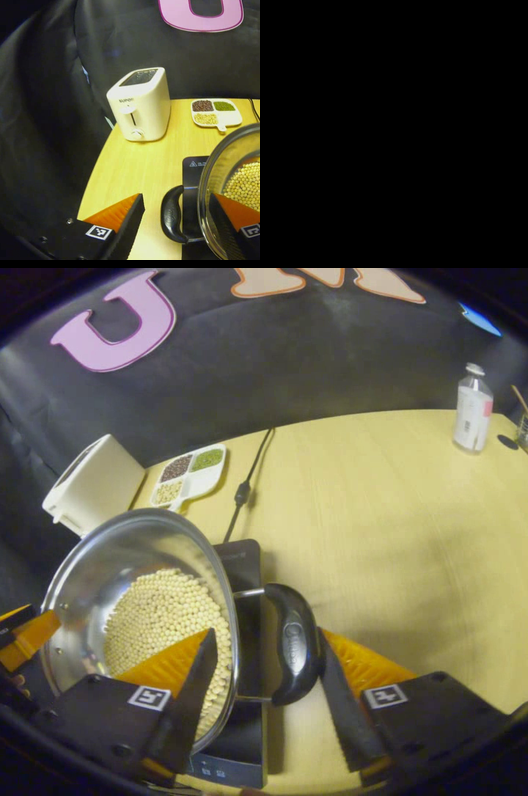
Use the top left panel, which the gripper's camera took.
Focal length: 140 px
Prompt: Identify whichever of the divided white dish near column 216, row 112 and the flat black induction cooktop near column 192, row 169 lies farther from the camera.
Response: the divided white dish

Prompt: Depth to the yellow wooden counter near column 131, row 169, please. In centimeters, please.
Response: 31.2 cm

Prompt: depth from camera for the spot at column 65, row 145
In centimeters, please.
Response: 51.9 cm

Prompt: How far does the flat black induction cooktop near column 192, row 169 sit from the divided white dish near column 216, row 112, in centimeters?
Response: 25.2 cm

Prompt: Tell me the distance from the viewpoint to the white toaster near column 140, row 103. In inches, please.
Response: 11.3 in

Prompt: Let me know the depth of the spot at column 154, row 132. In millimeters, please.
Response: 337 mm

